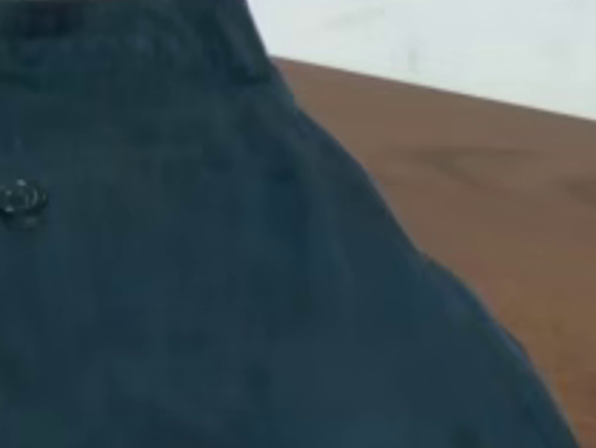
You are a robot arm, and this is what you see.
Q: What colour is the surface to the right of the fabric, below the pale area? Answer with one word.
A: Brown
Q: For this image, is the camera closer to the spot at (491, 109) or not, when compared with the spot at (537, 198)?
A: nope
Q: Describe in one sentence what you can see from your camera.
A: A dark blue cloth item, possibly a garment, with a shiny round button-like fastener lies on a brown surface, with a pale area beyond it.
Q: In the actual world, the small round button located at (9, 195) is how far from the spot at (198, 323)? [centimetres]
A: 7 centimeters
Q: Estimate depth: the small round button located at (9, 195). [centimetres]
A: 29 centimeters, roughly.
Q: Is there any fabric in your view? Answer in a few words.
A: Yes, there is.
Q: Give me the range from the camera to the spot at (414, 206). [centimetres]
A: The depth is 48 centimeters.
